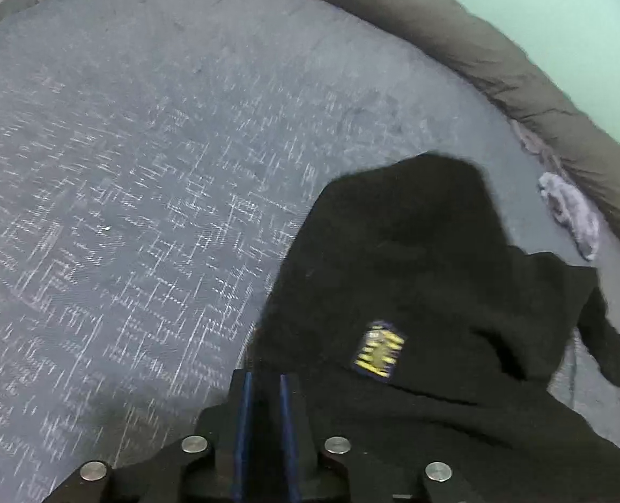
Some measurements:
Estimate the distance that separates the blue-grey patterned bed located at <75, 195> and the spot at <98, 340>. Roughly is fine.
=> 10 cm.
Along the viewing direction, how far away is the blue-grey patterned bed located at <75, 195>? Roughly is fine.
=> 18 cm.
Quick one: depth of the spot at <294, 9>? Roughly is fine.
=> 56 cm.
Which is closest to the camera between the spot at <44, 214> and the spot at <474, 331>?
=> The spot at <44, 214>.
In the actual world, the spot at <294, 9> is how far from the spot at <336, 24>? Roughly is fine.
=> 9 cm.
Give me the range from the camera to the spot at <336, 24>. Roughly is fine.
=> 58 cm.
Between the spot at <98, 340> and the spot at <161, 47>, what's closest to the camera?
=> The spot at <98, 340>.
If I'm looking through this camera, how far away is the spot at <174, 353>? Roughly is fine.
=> 16 cm.
